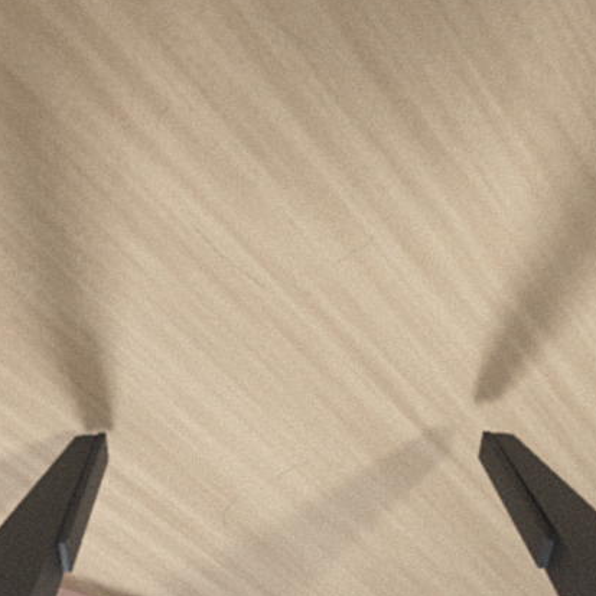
[INFO] lens-to-point at (293, 507) distance (cm): 15.0
[INFO] line length the point at (293, 507) to the point at (388, 424) (cm): 3.2
[INFO] line length the point at (279, 452) to the point at (233, 523) (cm): 2.4
[INFO] distance the point at (305, 469) to the point at (351, 370) (cm): 2.9
[INFO] camera-to-point at (279, 452) distance (cm): 14.2
[INFO] depth reading for the point at (388, 424) (cm): 14.3
[INFO] the point at (440, 310) depth (from camera) (cm): 13.2
